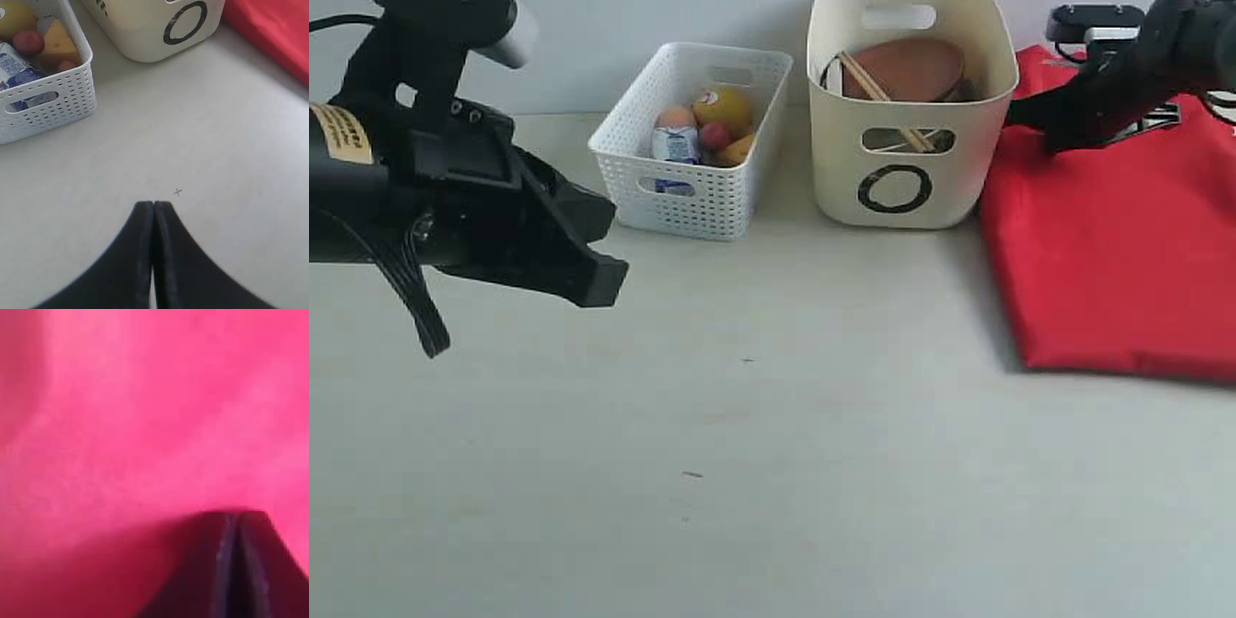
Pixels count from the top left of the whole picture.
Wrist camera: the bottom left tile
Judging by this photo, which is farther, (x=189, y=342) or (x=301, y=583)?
(x=189, y=342)

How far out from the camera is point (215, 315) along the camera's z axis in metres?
0.114

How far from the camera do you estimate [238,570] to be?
0.101m

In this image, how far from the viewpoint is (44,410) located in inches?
4.41

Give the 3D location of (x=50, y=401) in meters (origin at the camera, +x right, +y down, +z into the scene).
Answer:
(-0.020, -0.012, 0.112)

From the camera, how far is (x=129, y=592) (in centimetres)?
12.0

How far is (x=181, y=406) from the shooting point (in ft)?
0.379

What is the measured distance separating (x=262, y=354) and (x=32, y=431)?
49 mm

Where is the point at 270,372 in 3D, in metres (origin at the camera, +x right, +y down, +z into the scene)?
(0.024, -0.019, 0.117)

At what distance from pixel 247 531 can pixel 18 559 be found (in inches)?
1.73

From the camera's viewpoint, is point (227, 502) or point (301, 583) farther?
point (227, 502)

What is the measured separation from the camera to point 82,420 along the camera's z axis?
0.373ft

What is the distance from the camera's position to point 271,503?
12.2 centimetres

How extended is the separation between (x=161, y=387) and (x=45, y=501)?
31mm

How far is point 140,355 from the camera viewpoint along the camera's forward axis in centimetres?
11.5
